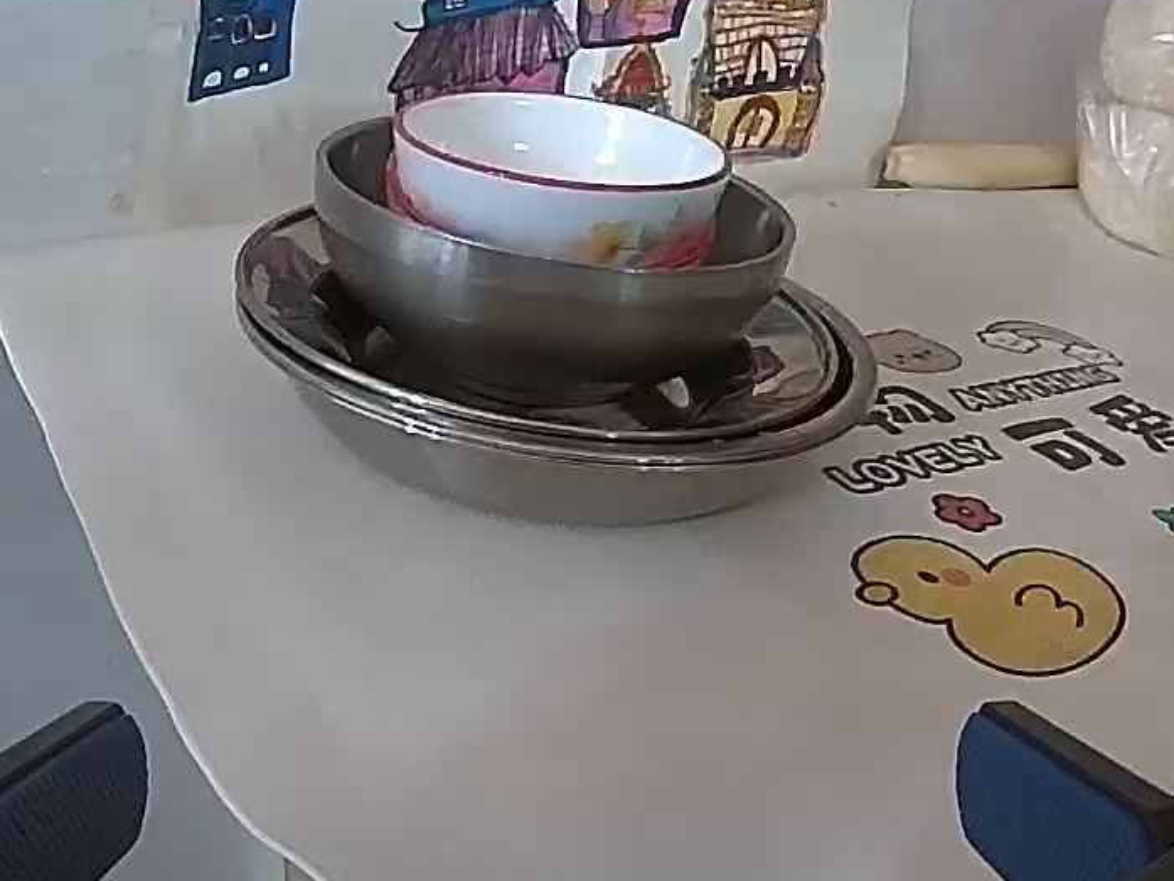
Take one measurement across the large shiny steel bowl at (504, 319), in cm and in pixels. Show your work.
True span ≈ 10.8 cm
Opposite edges: (324, 233), (761, 307)
Span in the image = √((761 - 324)² + (307 - 233)²) = 443 px
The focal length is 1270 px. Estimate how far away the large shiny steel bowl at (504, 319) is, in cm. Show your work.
Depth = focal length · true span / span in the image = 1270 · 10.8 / 443 = 31.0 cm
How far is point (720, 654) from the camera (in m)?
0.256
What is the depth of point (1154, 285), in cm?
56.0
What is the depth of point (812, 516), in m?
0.314
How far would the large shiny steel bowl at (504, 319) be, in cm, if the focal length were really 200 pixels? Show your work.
Depth = focal length · true span / span in the image = 200 · 10.8 / 443 = 4.9 cm
